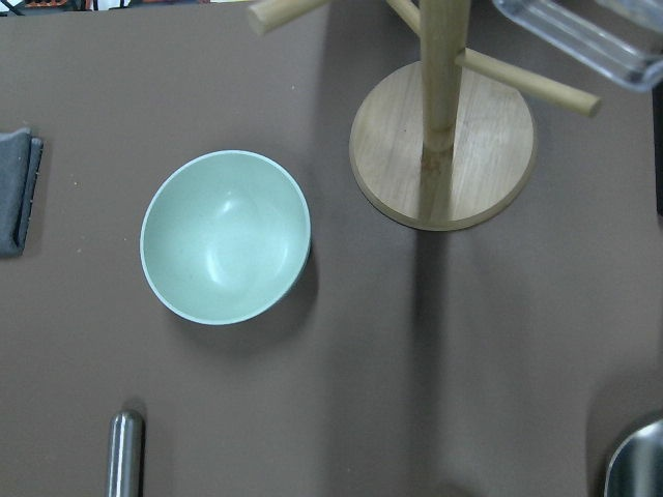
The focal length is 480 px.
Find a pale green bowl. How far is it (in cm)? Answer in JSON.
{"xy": [226, 230], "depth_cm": 41.2}
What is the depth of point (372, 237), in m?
0.393
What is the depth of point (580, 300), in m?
0.353
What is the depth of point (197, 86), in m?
0.457
